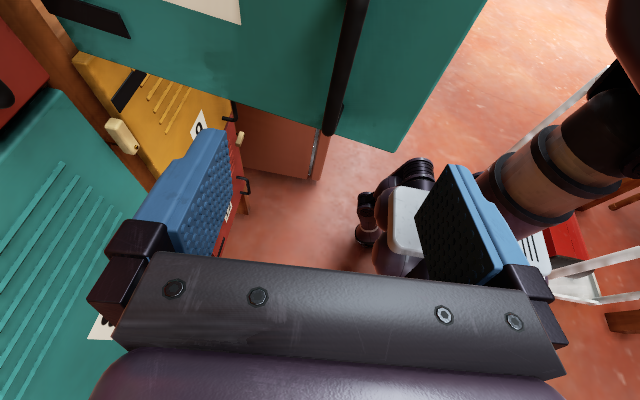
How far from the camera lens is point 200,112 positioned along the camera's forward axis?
530 millimetres

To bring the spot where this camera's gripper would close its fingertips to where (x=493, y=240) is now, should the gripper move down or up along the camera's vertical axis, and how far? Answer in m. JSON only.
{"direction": "down", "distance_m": 0.023}

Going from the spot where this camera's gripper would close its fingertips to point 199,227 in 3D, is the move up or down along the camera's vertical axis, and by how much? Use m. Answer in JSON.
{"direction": "down", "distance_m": 0.019}

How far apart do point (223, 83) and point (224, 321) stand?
225 mm

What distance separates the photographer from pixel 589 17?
280.4 centimetres

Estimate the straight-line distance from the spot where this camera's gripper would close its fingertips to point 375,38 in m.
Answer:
0.099

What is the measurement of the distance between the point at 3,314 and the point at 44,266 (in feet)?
0.147

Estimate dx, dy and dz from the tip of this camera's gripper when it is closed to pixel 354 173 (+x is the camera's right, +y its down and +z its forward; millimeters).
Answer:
(181, -134, 1364)

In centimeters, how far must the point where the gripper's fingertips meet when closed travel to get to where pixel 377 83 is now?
10.0

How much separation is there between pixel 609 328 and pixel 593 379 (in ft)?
0.889

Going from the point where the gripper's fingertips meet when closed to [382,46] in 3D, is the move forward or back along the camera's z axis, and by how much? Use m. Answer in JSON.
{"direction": "forward", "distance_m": 0.039}

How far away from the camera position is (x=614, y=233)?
1547 millimetres

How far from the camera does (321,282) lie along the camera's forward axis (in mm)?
66

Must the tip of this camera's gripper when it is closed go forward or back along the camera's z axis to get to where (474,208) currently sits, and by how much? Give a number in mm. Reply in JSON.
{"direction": "back", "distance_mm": 28}

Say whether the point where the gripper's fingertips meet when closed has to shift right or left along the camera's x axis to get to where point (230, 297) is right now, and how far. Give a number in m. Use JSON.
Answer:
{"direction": "left", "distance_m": 0.025}

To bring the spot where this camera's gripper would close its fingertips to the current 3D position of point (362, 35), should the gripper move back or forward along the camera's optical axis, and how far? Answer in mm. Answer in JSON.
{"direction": "forward", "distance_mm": 37}

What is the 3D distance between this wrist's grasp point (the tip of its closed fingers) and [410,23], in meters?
0.103

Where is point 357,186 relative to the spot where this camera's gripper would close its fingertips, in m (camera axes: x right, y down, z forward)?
(0.192, -0.061, 1.327)

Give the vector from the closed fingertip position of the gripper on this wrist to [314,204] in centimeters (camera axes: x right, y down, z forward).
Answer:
(-3.3, 3.2, 124.2)

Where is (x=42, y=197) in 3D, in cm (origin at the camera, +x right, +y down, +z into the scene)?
(-24.6, -0.2, 24.5)
